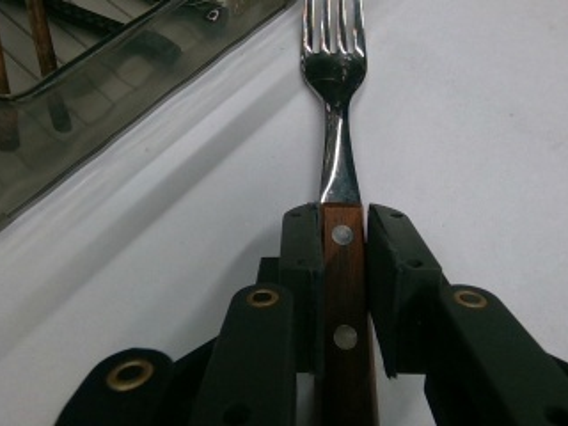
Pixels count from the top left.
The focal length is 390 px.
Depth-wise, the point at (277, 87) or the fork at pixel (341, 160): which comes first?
The fork at pixel (341, 160)
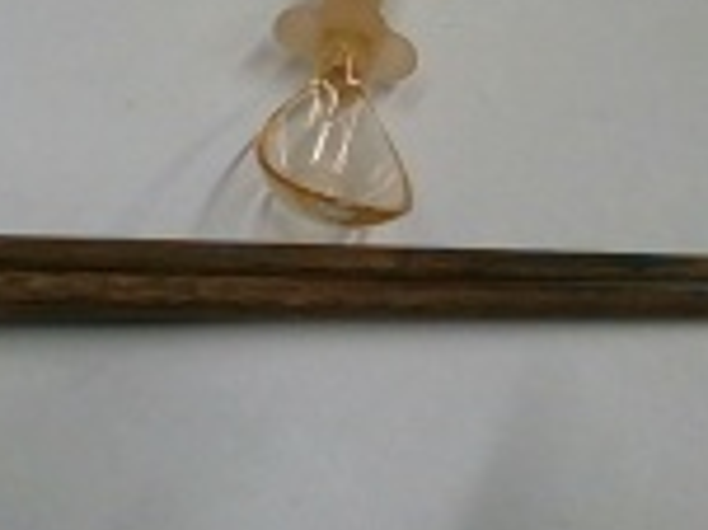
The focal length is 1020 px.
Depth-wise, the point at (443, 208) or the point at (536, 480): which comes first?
The point at (536, 480)
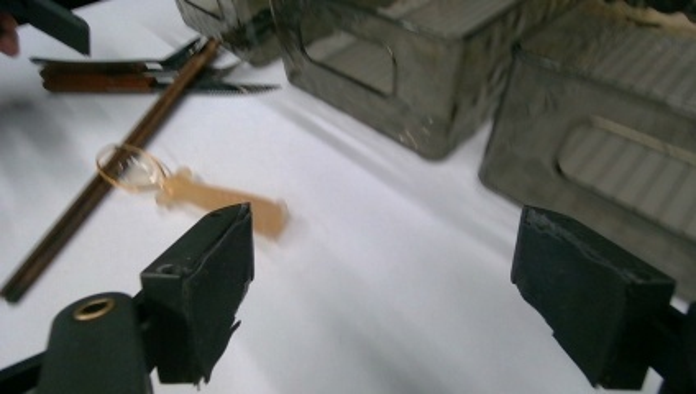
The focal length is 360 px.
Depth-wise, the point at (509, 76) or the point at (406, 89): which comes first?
The point at (509, 76)
